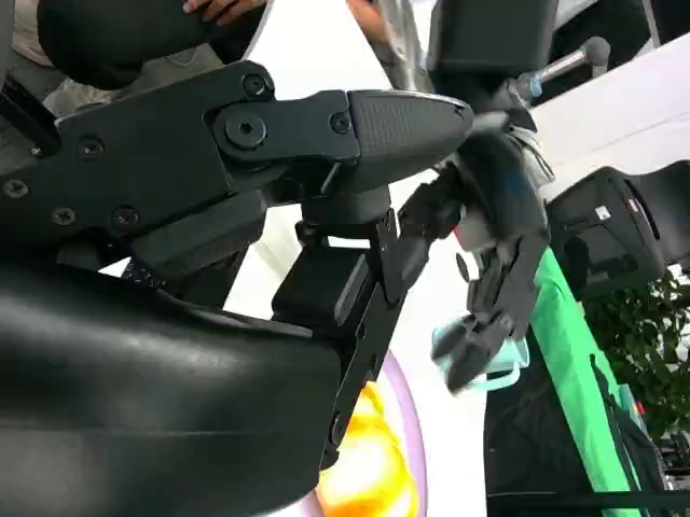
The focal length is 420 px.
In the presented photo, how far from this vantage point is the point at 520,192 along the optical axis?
0.210m

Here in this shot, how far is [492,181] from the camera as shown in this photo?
210 millimetres
